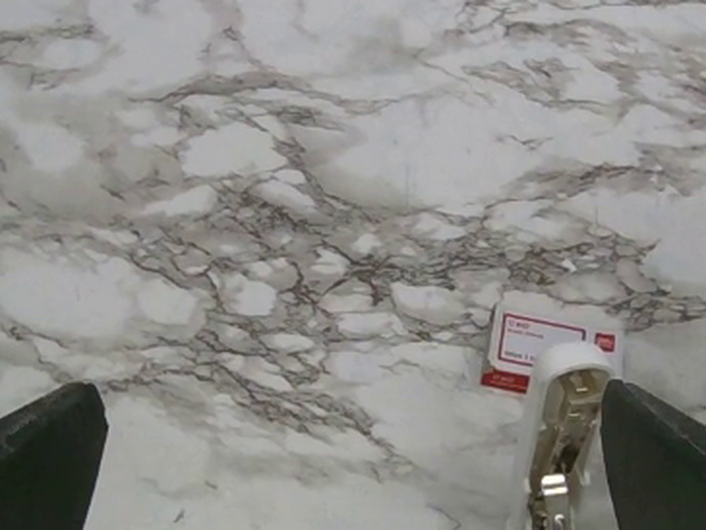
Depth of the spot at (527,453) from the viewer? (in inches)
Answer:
13.3 in.
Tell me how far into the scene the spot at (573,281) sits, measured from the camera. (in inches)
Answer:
17.8 in.
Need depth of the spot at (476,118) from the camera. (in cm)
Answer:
51.1 cm.
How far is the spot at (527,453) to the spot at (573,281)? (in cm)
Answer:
14.2 cm.
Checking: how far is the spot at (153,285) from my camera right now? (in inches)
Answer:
17.4 in.
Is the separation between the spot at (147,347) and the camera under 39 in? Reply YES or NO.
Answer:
YES.
